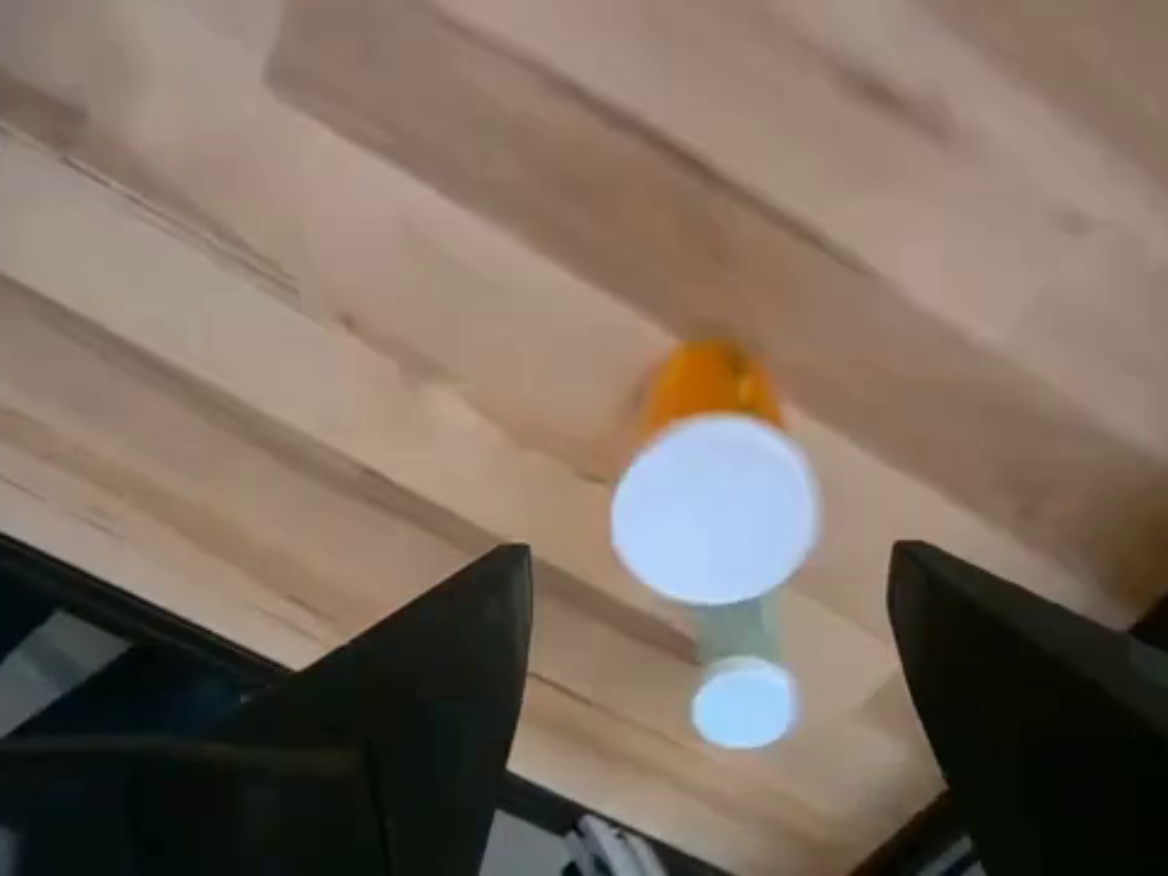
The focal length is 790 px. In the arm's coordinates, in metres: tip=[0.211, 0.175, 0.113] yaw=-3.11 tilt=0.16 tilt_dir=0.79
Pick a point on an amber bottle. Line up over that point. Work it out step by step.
Amber bottle: pixel (714, 497)
Where the gripper would land: (739, 300)
Error right in the image ≈ -0.004 m
Error up in the image ≈ -0.024 m
Image right, in the arm's axes = (cos(yaw), sin(yaw)) = (cos(-3.11), sin(-3.11)) = (-1.000, -0.032)
Image up, in the arm's axes = (-sin(yaw), cos(yaw)) = (0.032, -1.000)
Move = error right × image right + error up × image up = -0.004 × (-1.000, -0.032) + (-0.024) × (0.032, -1.000) = (0.003, 0.024) m
Target = tip + move = (0.211, 0.175) + (0.003, 0.024) = (0.214, 0.199) m
Distance to move = √(0.003² + 0.024²) = 0.024 m
Already lined up (within 0.02 m)? 0.024 ≥ 0.02, so no
